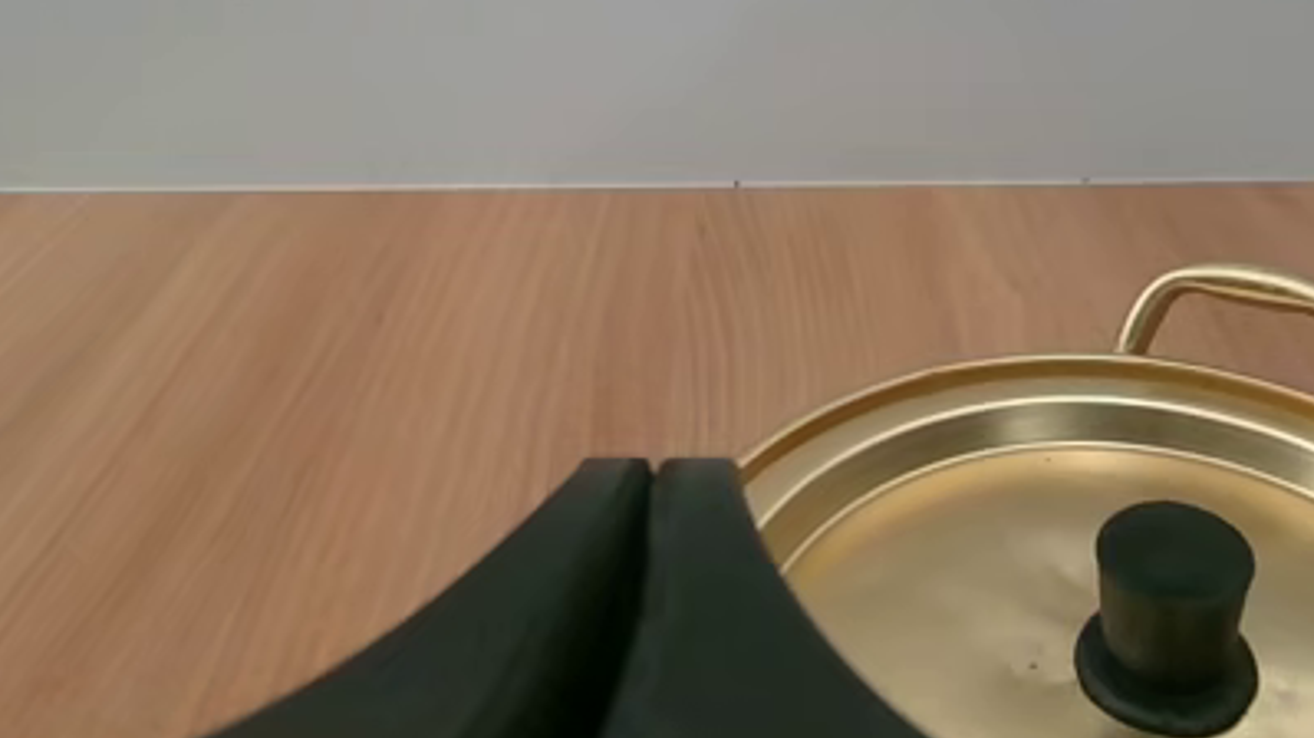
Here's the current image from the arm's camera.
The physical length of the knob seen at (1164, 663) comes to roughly 3 cm.
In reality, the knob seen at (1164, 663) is 2 cm wide.
